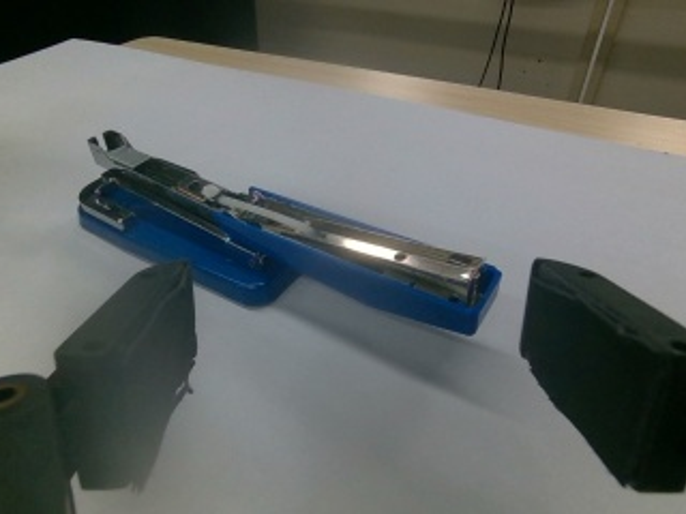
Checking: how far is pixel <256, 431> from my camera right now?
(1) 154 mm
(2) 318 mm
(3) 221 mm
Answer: (1)
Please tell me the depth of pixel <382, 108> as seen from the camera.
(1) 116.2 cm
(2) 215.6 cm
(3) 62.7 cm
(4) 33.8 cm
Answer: (4)
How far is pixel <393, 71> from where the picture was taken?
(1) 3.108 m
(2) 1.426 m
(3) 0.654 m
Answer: (2)
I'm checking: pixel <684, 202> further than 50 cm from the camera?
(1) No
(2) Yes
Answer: (1)
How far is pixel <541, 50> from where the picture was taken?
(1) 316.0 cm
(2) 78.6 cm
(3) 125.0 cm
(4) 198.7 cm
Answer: (3)
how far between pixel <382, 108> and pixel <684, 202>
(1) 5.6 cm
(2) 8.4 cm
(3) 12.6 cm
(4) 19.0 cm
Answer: (4)
